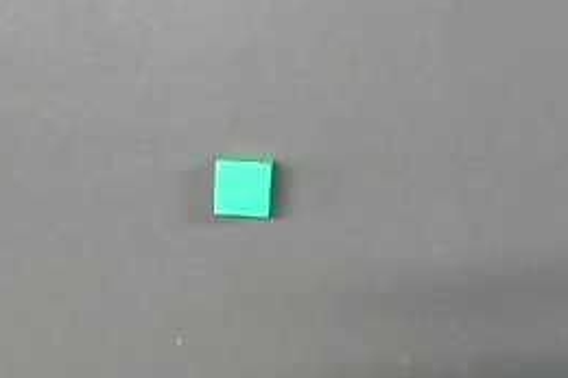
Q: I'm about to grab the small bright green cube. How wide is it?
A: 3.7 cm
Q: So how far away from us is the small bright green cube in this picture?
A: 54.8 cm
